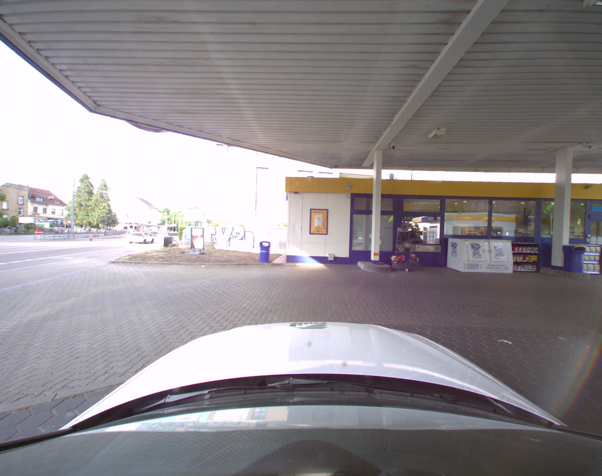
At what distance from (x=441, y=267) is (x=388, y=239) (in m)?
2.28

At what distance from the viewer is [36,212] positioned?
67256mm

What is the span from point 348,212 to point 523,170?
28.8ft

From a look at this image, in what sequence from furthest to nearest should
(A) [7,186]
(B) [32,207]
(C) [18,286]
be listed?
(B) [32,207] > (A) [7,186] > (C) [18,286]

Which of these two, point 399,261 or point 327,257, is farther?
point 327,257

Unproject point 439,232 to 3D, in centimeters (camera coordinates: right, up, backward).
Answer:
(545, 16, -912)

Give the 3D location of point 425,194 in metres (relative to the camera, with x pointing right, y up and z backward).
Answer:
(4.88, 1.70, -9.13)

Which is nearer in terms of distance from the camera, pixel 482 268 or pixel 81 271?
pixel 482 268

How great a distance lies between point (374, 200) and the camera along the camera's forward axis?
8444 millimetres

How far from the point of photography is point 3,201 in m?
56.5

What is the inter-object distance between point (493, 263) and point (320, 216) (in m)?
6.58

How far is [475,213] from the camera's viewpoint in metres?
14.1

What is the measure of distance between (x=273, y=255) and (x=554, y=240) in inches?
491

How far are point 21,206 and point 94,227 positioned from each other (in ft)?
50.2

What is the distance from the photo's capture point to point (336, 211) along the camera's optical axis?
9.33 metres

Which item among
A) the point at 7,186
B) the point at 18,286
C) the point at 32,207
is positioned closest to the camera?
the point at 18,286

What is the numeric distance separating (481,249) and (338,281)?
19.0 feet

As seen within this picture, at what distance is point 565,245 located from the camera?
313 inches

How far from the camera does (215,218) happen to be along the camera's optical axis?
38450 mm

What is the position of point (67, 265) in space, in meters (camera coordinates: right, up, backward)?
(-11.41, -1.37, -10.79)

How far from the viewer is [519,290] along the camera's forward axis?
603 centimetres

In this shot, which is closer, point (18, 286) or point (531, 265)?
point (18, 286)

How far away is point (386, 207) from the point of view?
935 centimetres
